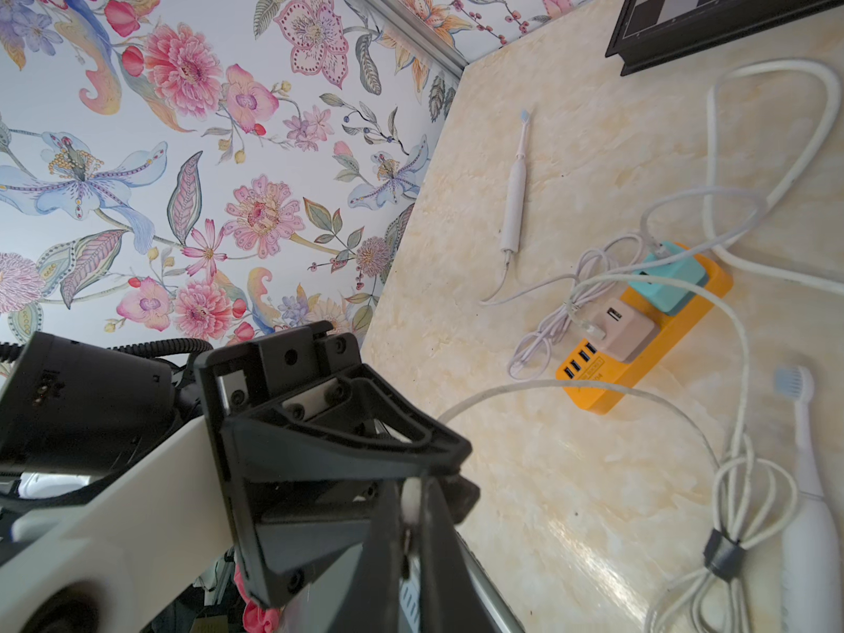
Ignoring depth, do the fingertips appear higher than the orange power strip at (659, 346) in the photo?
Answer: No.
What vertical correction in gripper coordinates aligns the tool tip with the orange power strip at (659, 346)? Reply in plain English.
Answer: The up/down offset of the orange power strip at (659, 346) from the tool axis, in the tool frame, is 0.078 m down.
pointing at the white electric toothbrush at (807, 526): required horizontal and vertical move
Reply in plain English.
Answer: The lateral and vertical move bringing the gripper in line with the white electric toothbrush at (807, 526) is 0.238 m to the right and 0.119 m down.
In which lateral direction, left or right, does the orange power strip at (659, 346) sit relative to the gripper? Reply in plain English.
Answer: From the hand's current position, the orange power strip at (659, 346) is to the right.
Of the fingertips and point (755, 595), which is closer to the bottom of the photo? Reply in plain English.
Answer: Point (755, 595) is closer to the bottom edge than the fingertips.
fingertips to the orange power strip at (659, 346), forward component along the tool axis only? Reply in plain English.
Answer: The gripper's remaining advance to be level with the orange power strip at (659, 346) is 0.195 m.
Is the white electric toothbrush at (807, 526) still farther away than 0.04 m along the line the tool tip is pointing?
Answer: Yes.
